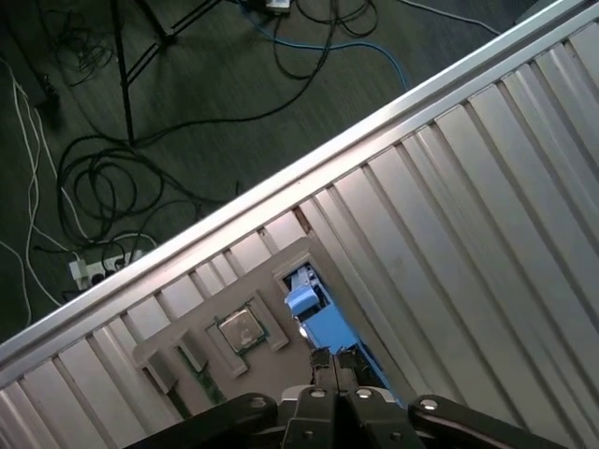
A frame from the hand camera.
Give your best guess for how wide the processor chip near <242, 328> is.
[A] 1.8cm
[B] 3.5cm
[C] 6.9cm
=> [B] 3.5cm
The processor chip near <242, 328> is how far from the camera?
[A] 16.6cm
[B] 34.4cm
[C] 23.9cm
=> [B] 34.4cm
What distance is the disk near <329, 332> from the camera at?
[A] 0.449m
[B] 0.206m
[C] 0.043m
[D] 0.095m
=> [B] 0.206m
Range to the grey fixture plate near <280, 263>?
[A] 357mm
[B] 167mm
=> [A] 357mm
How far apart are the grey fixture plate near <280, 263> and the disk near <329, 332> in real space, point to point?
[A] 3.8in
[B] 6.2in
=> [B] 6.2in
